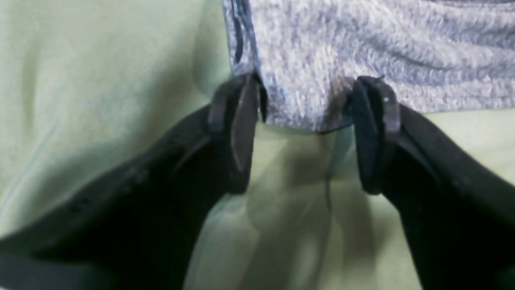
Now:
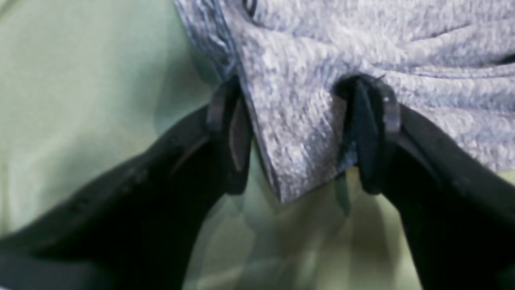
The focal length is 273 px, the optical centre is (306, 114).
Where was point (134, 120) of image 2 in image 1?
[183, 39]
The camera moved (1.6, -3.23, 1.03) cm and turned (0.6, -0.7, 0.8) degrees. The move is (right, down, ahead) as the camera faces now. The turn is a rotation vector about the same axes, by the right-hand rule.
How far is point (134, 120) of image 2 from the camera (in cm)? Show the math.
In image 1: (183, 39)
Lens distortion: small
Corrected for the turn = (183, 39) rotated by (-0.6, 0.7, -0.8) degrees = (186, 44)
Shift in y = 44 - 120 = -76 px
Pixels from centre = 44 - 114 = -70 px
Depth = (focal length * move down - pixels from centre * move ahead) / shift = (273 * (-3.23) - (-70) * 1.03) / (-76) = (-881.79 - (-72.1)) / (-76) = -809.69 / (-76) = 10.7 cm
